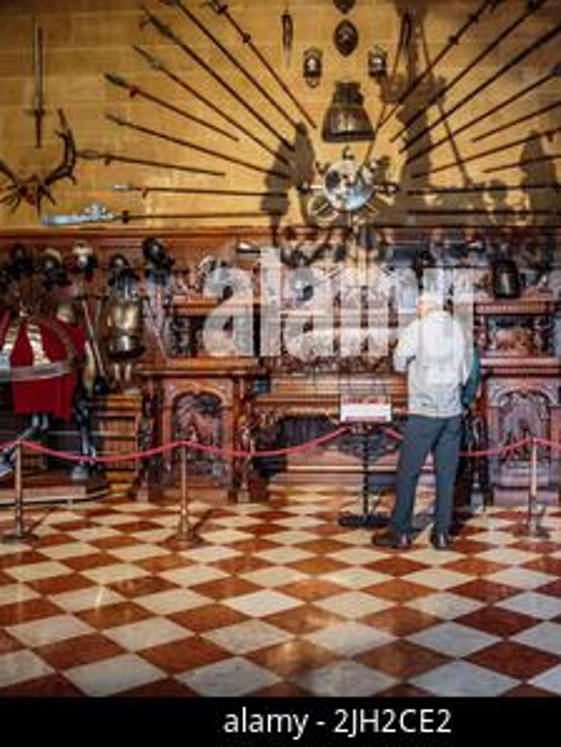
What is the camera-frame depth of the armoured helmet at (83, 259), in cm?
785.7
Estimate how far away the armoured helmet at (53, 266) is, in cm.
782.0
